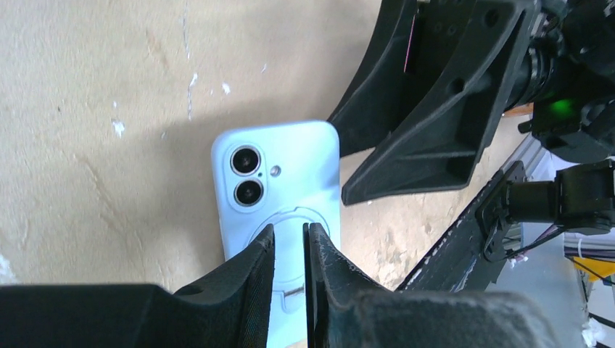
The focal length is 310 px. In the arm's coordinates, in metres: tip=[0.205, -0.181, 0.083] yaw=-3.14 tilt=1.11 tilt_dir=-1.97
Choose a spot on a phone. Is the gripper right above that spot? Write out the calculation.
Phone: at (276, 159)
Going straight down, the gripper lands at: (229, 226)
Offset right in the picture ≈ 0.001 m
Offset up in the picture ≈ 0.037 m
Picture right, in the arm's axes = (cos(yaw), sin(yaw)) = (cos(-3.14), sin(-3.14)) = (-1.000, -0.002)
Picture up, in the arm's axes = (-sin(yaw), cos(yaw)) = (0.002, -1.000)
Move = offset right × picture right + offset up × picture up = 0.001 × (-1.000, -0.002) + 0.037 × (0.002, -1.000) = (-0.001, -0.037) m
Target = tip + move = (0.205, -0.181) + (-0.001, -0.037) = (0.204, -0.218) m
Distance to move = √((-0.001)² + (-0.037)²) = 0.037 m
Lined up (within 0.02 m)? 0.037 ≥ 0.02, so no
